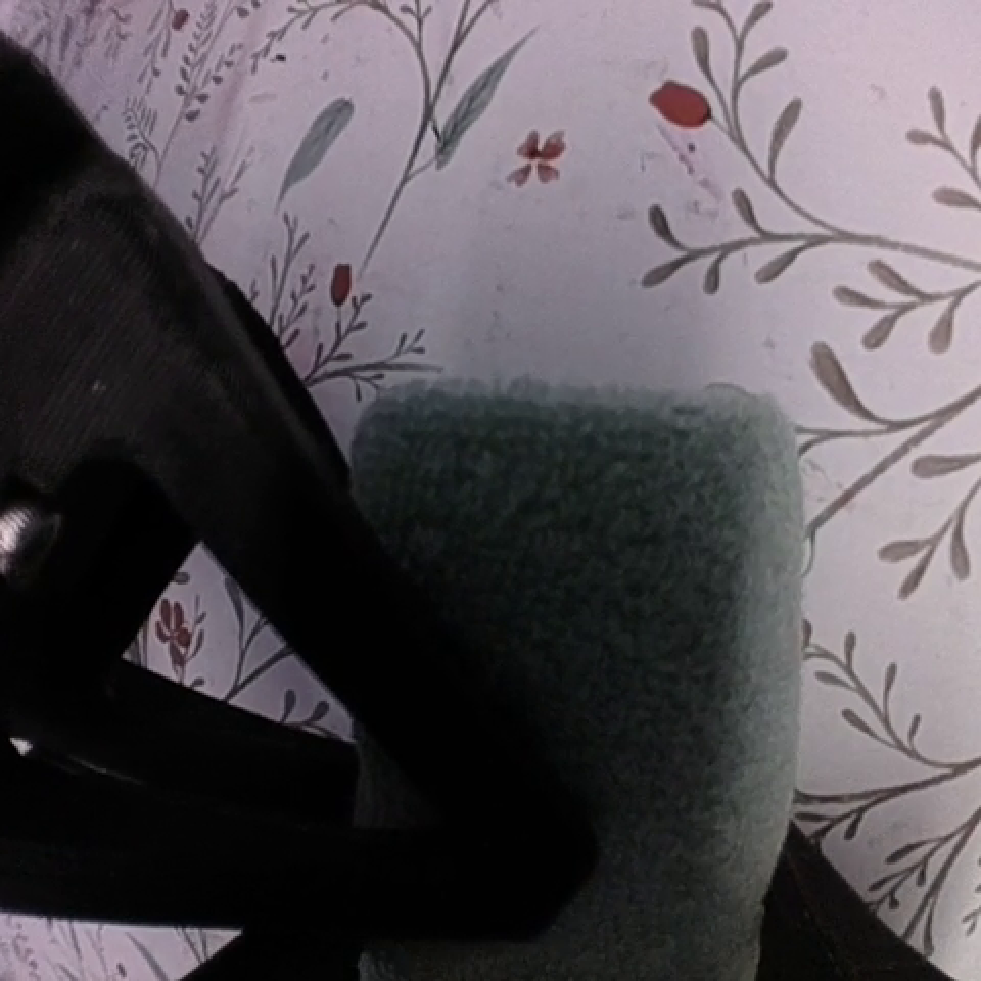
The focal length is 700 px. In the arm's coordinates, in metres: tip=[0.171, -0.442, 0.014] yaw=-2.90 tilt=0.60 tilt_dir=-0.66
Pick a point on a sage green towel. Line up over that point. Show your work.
Sage green towel: pixel (601, 536)
Spot straight below the gripper: (568, 833)
Offset right in the image ≈ 0.014 m
Offset up in the image ≈ 0.046 m
Image right, in the arm's axes = (cos(yaw), sin(yaw)) = (cos(-2.90), sin(-2.90)) = (-0.971, -0.239)
Image up, in the arm's axes = (-sin(yaw), cos(yaw)) = (0.239, -0.971)
Move = offset right * image right + offset up * image up = 0.014 * (-0.971, -0.239) + 0.046 * (0.239, -0.971) = (-0.003, -0.048) m
Goal = tip + move = (0.171, -0.442) + (-0.003, -0.048) = (0.168, -0.490) m
Distance to move = sqrt((-0.003)^2 + (-0.048)^2) = 0.048 m
Already lined up (within 0.02 m)? 0.048 >= 0.02, so no
